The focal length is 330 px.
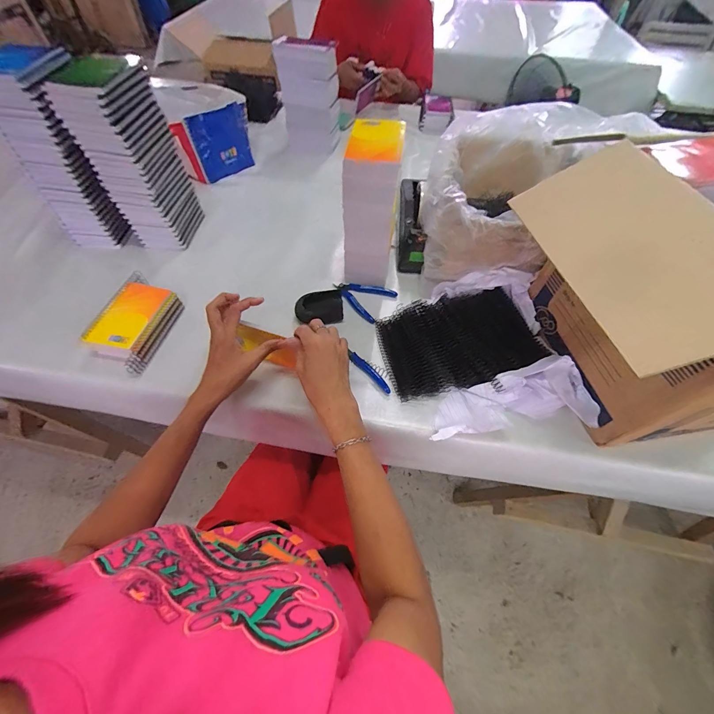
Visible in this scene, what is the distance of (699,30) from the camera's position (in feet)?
5.166

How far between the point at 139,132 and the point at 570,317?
28.01 inches

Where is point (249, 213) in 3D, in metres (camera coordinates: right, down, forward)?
(-0.241, -0.323, 0.730)

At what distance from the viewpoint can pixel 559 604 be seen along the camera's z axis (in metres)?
0.989

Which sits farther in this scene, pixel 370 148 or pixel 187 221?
pixel 187 221

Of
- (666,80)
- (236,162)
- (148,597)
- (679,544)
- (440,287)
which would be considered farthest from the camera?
(666,80)

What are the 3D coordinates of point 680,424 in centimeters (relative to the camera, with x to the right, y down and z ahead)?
(38.7, 8.1, 38.9)

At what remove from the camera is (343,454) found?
36.7 centimetres

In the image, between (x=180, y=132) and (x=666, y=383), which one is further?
(x=180, y=132)

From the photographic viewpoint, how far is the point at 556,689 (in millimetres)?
892

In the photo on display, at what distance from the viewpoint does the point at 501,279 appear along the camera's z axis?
0.551m

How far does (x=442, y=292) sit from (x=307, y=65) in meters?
0.578

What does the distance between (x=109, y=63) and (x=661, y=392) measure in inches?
32.28

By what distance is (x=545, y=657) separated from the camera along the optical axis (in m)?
0.924

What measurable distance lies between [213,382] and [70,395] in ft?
1.093

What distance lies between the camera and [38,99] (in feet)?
1.445

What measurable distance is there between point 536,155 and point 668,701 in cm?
139.9

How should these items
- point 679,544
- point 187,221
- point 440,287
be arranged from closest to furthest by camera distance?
point 440,287 < point 187,221 < point 679,544

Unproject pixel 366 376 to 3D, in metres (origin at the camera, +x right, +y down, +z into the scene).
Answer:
(0.016, 0.032, 0.523)

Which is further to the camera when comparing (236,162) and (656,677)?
(656,677)

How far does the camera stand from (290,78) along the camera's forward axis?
71.9 cm

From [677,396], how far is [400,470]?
95.3 cm

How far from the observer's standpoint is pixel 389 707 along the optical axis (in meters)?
0.196
